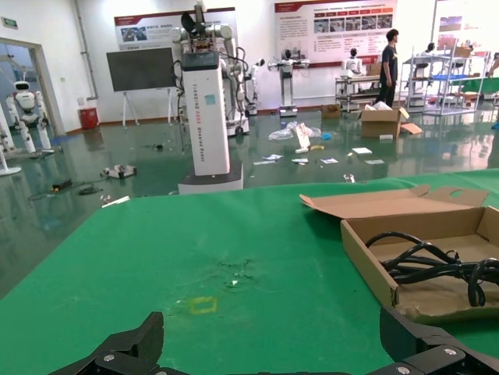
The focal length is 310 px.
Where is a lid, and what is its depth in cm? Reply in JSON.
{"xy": [416, 199], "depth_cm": 65.0}
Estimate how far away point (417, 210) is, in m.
0.54
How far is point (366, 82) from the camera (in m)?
5.46
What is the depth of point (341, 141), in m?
4.23
